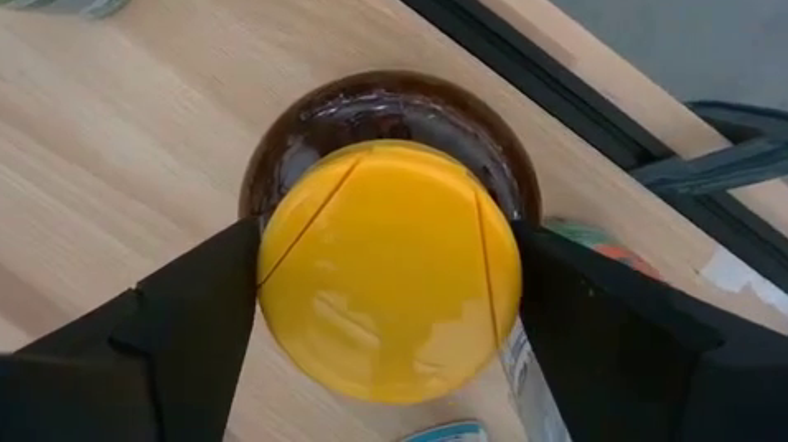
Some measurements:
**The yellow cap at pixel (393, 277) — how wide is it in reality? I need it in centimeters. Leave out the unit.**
4.4

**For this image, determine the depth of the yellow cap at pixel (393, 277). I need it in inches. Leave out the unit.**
3.4

